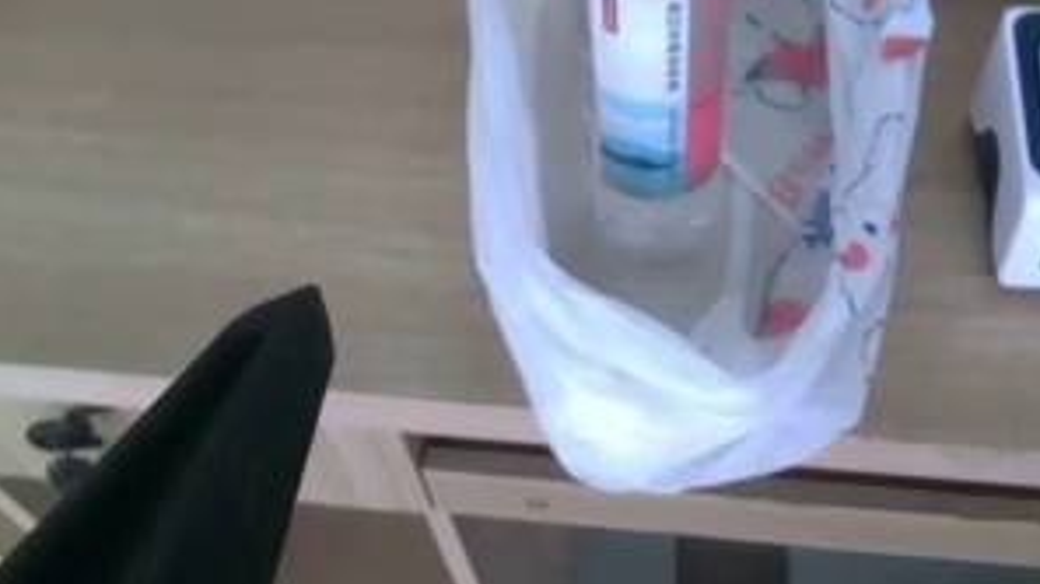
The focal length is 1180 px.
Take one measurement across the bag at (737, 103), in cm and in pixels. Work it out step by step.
Physical span ≈ 16.9 cm
Edge pixels: (470, 103), (915, 103)
Span in pixels = 915 − 470 = 445 px
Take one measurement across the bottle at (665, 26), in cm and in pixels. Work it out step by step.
Physical span ≈ 5.0 cm
Edge pixels: (586, 26), (726, 26)
Span in pixels = 726 − 586 = 140 px
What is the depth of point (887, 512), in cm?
53.9
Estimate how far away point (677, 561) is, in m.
1.182
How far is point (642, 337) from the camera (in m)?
0.383
